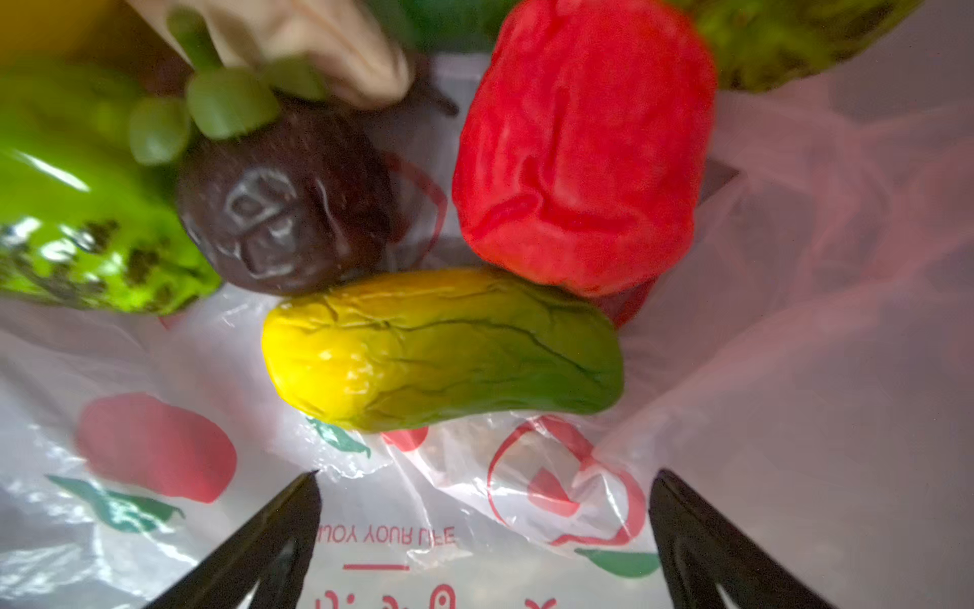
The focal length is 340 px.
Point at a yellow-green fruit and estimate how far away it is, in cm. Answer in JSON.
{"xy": [407, 349], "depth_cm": 9.9}
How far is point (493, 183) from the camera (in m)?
0.09
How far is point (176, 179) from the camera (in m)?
0.10
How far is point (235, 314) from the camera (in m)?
0.15
